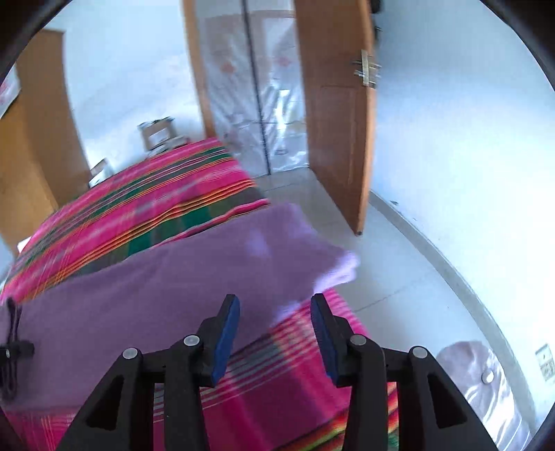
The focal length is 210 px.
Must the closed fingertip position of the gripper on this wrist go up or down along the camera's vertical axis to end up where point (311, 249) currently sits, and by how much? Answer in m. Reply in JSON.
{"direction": "up", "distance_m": 0.032}

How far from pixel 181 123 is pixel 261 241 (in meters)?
1.419

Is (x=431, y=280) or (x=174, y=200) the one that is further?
(x=431, y=280)

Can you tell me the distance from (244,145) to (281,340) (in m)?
1.803

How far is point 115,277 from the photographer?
0.163 meters

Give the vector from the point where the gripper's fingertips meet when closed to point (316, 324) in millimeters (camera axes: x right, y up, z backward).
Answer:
(19, -4, 29)

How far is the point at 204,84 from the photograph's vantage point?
1051 mm

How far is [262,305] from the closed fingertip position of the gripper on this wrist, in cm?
1.0

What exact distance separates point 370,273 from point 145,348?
3.413 feet

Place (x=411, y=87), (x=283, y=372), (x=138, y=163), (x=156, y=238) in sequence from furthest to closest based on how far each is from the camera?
(x=411, y=87), (x=138, y=163), (x=156, y=238), (x=283, y=372)

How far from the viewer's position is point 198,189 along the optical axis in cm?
27.8

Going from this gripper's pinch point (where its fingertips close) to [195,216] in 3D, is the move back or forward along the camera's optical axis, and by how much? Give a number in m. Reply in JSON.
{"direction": "forward", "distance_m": 0.100}

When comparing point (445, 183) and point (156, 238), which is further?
point (445, 183)

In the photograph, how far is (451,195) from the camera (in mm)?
743

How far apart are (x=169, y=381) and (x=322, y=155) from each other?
5.415ft

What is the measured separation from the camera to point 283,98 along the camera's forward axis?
148.9 centimetres

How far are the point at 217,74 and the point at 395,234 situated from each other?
170.1 cm

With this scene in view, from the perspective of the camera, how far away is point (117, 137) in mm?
1050

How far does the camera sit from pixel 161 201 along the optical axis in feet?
0.883

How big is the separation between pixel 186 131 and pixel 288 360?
4.961 ft

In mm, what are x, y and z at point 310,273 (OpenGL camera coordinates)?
(24, -21, -144)

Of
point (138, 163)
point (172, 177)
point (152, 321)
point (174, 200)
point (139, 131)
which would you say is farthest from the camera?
point (139, 131)

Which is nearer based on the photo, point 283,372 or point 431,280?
point 283,372

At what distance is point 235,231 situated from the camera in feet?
0.625

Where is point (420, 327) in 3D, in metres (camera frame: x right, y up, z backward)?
(0.638, -0.369, -0.724)

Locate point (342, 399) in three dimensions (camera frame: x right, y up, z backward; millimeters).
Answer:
(35, -82, -86)

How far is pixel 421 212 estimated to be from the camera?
98.3cm
